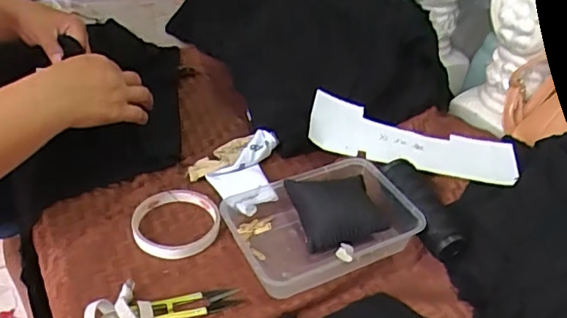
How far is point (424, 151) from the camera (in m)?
0.622
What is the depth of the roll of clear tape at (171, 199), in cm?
54.5
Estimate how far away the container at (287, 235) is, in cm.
54.5
